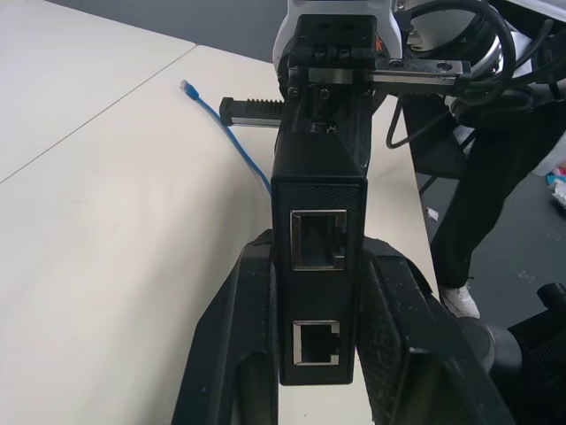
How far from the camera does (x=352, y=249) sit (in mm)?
77

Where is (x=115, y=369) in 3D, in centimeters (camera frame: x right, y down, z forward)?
(-9.9, 9.2, 20.4)

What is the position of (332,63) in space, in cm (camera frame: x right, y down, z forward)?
(2.0, -6.1, 14.0)

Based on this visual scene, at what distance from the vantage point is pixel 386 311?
0.209ft

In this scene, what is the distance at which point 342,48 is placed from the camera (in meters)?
0.142

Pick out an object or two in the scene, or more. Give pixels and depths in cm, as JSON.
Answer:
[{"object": "box", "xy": [318, 266], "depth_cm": 7.6}]

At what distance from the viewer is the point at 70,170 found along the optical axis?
312mm

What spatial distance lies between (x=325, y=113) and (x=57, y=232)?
0.228 meters

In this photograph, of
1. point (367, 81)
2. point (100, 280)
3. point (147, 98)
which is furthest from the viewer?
point (147, 98)

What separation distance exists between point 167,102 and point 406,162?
32.0 centimetres

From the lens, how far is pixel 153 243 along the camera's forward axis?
274 mm

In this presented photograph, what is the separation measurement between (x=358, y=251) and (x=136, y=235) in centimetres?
23.9

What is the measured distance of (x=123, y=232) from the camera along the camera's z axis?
0.275m

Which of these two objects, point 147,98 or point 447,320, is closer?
point 447,320

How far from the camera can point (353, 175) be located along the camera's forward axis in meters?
0.075

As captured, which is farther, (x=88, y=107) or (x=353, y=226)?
(x=88, y=107)

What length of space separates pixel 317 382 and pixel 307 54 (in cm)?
12.0

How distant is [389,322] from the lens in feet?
0.202
